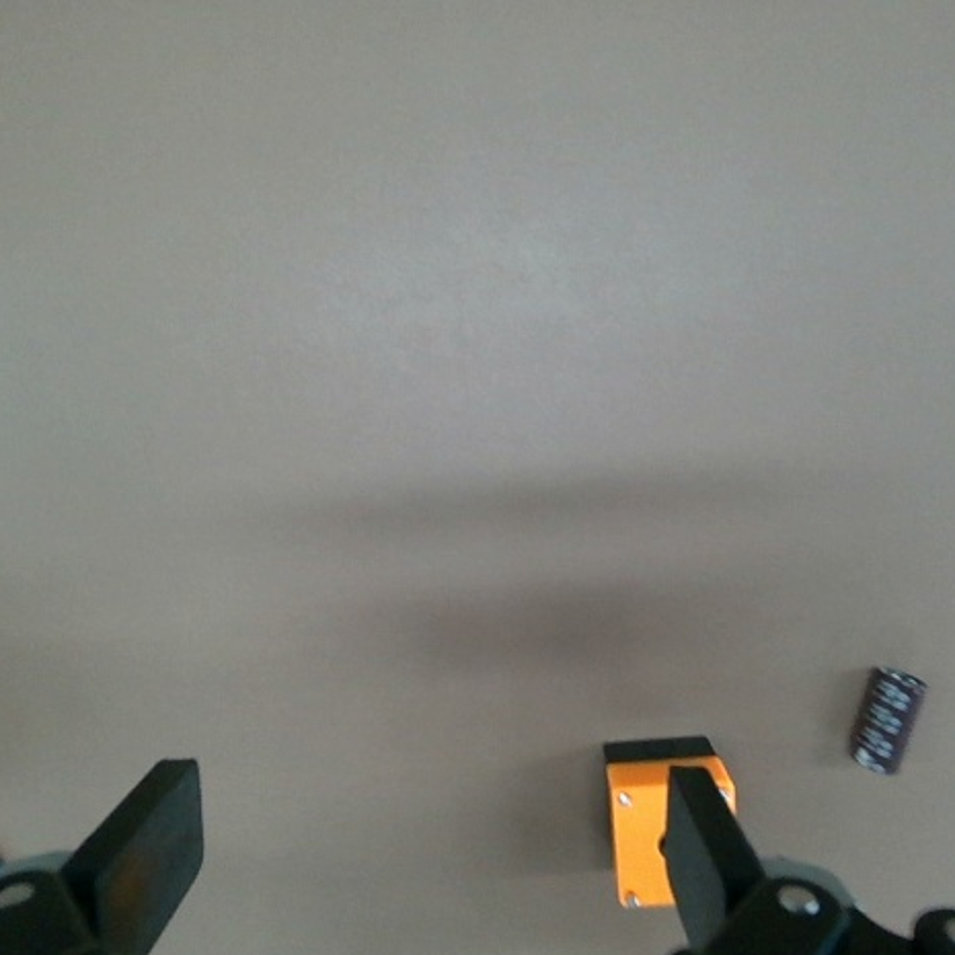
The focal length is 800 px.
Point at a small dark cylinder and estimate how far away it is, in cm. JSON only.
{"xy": [888, 719], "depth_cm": 49.9}
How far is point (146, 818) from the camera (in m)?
0.13
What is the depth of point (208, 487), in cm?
51.4
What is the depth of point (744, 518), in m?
0.51
